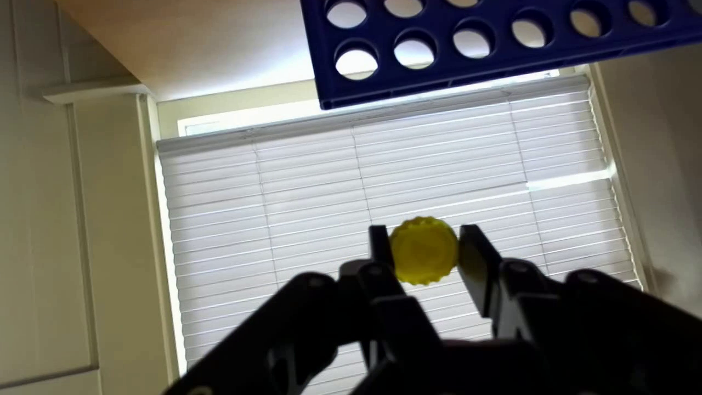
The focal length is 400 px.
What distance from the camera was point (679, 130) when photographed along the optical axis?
2.645 feet

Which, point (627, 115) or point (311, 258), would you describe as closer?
point (311, 258)

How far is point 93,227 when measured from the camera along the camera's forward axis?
70.5 cm

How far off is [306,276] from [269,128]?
67.9 cm

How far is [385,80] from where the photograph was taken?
0.752ft

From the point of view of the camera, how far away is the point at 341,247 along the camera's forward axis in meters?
0.75

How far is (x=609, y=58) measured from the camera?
0.24 m

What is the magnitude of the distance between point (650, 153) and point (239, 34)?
795 millimetres

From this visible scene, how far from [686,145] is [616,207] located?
191mm

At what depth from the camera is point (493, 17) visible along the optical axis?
0.768 ft

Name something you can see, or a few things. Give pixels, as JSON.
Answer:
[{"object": "yellow ring", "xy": [422, 253]}]

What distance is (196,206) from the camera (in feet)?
2.42

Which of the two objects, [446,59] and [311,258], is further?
[311,258]

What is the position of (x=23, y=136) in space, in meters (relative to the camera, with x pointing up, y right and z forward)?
(0.114, -0.590, 0.721)

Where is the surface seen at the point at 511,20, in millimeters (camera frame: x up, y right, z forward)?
(104, 92, 234)

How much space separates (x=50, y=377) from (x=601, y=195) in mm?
1051

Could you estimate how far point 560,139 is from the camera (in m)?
0.81
